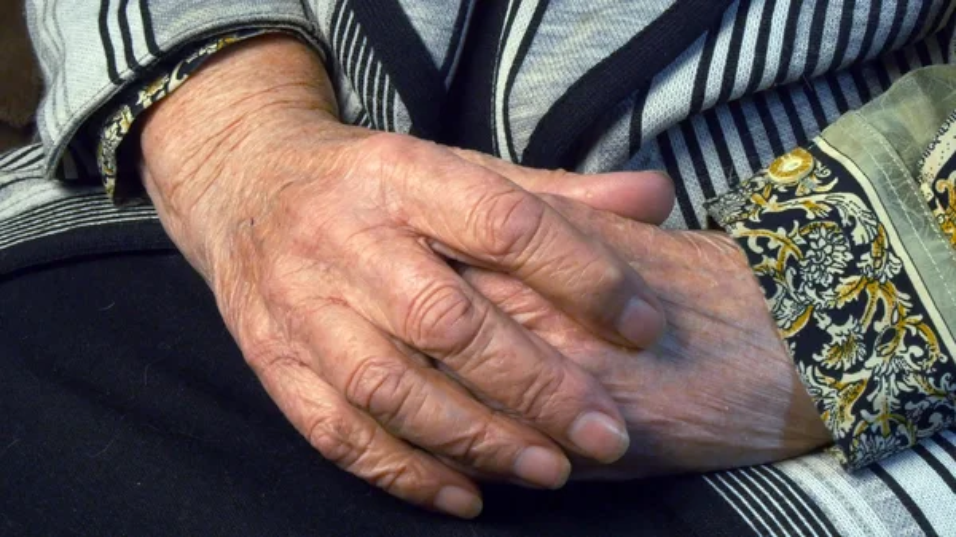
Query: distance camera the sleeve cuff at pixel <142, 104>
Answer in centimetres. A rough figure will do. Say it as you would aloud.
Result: Forty-eight centimetres.
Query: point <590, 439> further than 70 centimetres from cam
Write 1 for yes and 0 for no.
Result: 0
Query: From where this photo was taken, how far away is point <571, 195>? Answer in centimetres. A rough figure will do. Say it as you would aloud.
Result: Forty centimetres.
